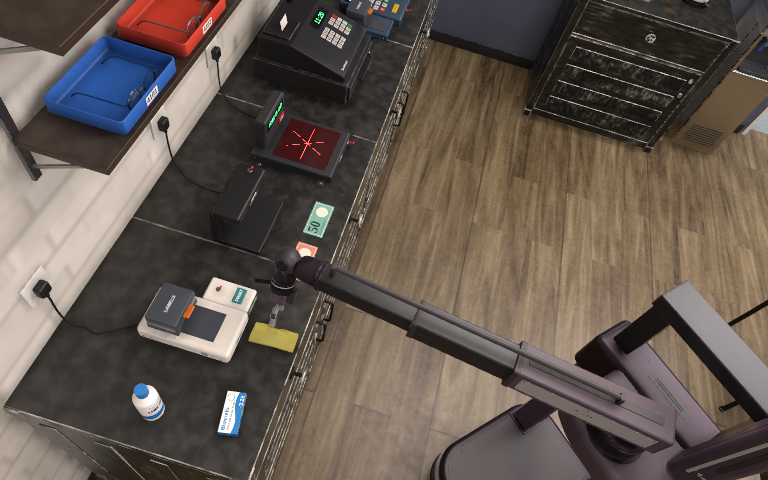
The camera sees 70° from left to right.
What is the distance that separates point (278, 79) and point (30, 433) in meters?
1.47

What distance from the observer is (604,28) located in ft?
10.26

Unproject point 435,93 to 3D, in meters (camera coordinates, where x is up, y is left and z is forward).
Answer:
(0.998, -0.351, 3.709)

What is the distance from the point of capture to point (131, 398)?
1.45 metres

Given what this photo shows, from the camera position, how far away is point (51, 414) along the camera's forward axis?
1396 mm

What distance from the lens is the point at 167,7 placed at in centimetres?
142.7

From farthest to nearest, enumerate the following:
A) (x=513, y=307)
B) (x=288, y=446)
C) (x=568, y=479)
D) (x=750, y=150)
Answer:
(x=750, y=150), (x=513, y=307), (x=288, y=446), (x=568, y=479)

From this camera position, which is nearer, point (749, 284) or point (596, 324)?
point (596, 324)

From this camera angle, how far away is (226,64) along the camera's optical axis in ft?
7.00

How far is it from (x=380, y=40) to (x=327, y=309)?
123.6 centimetres

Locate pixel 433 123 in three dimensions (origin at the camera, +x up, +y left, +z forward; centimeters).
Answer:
(75.8, -32.2, 354.2)

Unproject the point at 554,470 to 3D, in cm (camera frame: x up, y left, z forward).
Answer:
(-91.3, -67.6, 215.7)

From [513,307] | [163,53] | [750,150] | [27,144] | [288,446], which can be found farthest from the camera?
[750,150]

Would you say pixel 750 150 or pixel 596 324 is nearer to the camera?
pixel 596 324

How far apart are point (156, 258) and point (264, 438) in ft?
2.15

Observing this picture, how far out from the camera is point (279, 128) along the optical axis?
6.627ft

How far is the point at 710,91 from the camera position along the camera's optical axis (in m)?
3.45

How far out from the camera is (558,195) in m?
3.37

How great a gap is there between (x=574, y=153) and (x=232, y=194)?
2.63 metres

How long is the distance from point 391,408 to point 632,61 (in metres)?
2.46

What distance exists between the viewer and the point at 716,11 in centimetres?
313.6

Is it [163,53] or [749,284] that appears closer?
[163,53]

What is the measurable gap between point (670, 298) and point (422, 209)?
1844 millimetres
